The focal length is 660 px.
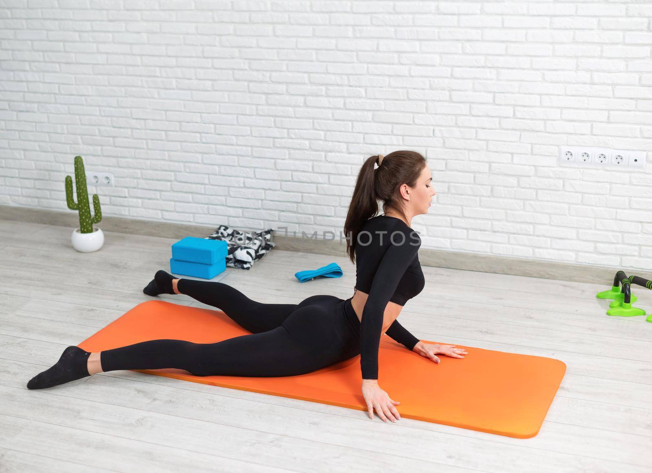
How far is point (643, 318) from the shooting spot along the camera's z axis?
329 centimetres

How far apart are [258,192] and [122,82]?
1.13m

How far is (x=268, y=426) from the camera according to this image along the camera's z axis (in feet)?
7.82

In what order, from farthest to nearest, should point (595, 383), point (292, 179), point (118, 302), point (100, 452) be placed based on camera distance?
point (292, 179) → point (118, 302) → point (595, 383) → point (100, 452)

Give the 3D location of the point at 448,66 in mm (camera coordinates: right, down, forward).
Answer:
(673, -937, 3650)

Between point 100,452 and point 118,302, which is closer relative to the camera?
point 100,452

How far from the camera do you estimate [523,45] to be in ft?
11.5

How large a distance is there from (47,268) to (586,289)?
3.07 m

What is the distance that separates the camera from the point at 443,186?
384 cm

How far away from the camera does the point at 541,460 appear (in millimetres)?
2199

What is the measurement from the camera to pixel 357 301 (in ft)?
8.30

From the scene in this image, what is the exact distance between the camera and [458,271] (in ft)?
12.9

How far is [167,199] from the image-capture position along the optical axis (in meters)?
4.39

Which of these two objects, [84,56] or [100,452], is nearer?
[100,452]

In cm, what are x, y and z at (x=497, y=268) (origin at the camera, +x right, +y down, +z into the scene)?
(100, 19, 387)

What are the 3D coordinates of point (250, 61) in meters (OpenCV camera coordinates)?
(-0.46, -1.05, 3.98)

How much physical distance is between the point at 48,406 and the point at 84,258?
1.70m

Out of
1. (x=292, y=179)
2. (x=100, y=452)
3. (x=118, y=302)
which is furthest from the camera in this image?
(x=292, y=179)

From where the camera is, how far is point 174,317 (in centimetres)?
322

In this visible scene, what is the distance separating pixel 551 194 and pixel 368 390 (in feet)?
6.13

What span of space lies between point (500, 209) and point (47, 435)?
2.60 m

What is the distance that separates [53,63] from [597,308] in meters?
3.63
